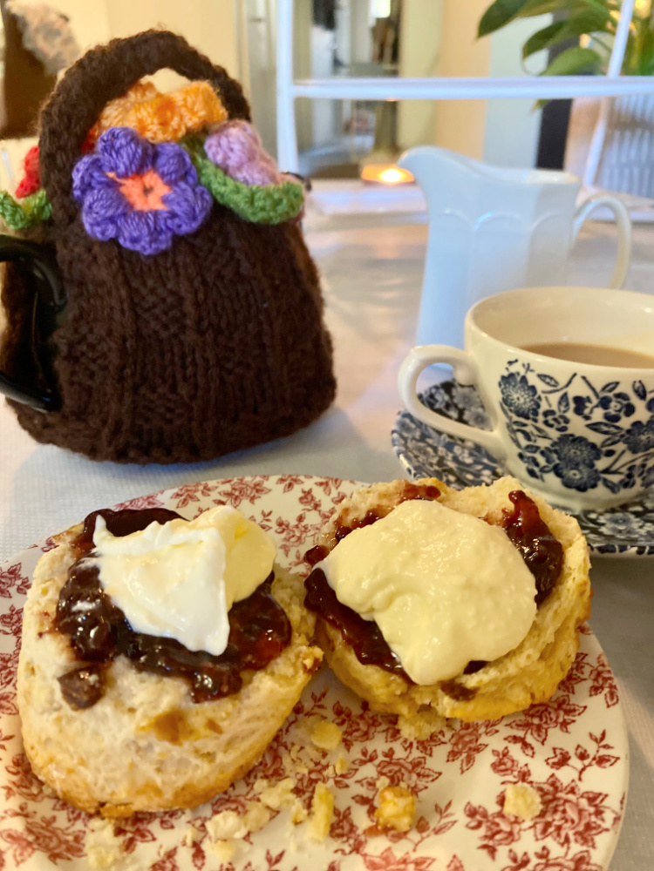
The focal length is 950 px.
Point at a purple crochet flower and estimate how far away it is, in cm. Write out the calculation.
Location: (139, 192)
Endpoints: (76, 165), (205, 218)
Span in the image = sqrt((205 - 76)^2 + (218 - 165)^2) = 139 px
True span: about 5.7 cm
Depth = focal length * true span / span in the image = 950 * 5.7 / 139 = 39.0 cm
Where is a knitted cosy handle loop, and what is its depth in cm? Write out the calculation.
Location: (107, 86)
Endpoints: (39, 152), (193, 48)
Span in the image = sqrt((193 - 39)^2 + (152 - 48)^2) = 186 px
True span: about 7.6 cm
Depth = focal length * true span / span in the image = 950 * 7.6 / 186 = 38.8 cm
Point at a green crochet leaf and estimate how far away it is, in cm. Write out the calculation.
Location: (246, 194)
Endpoints: (180, 144), (296, 216)
Span in the image = sqrt((296 - 180)^2 + (216 - 144)^2) = 137 px
True span: about 5.8 cm
Depth = focal length * true span / span in the image = 950 * 5.8 / 137 = 40.2 cm
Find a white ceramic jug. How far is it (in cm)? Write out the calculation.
Location: (496, 234)
Endpoints: (426, 255), (615, 198)
Span in the image = sqrt((615 - 426)^2 + (255 - 198)^2) = 197 px
True span: about 10.1 cm
Depth = focal length * true span / span in the image = 950 * 10.1 / 197 = 48.7 cm
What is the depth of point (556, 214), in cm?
47.5
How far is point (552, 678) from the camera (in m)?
0.31
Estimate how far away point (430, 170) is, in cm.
48.2
